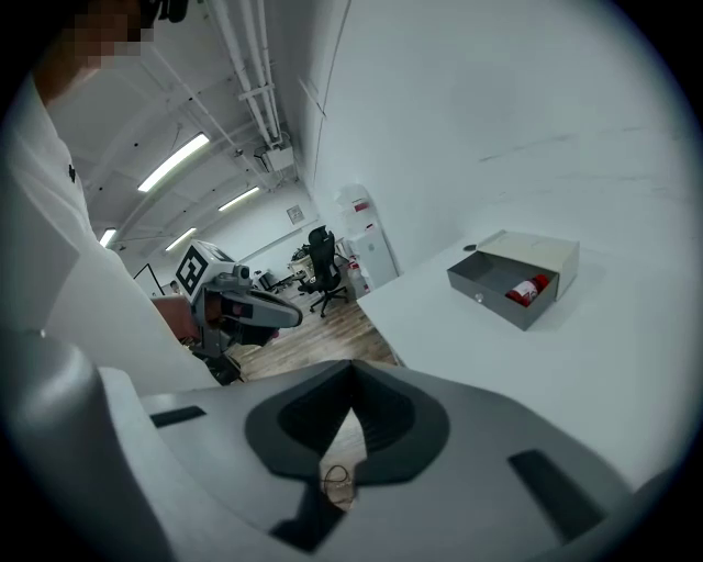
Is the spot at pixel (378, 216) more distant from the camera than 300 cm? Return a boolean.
false

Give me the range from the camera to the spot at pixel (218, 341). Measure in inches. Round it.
7 in

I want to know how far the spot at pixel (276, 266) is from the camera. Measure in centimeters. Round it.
458 cm

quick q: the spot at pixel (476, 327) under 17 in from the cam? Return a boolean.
true

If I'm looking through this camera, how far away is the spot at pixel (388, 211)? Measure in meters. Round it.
1.22 m

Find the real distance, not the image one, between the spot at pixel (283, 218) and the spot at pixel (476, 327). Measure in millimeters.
4965 mm

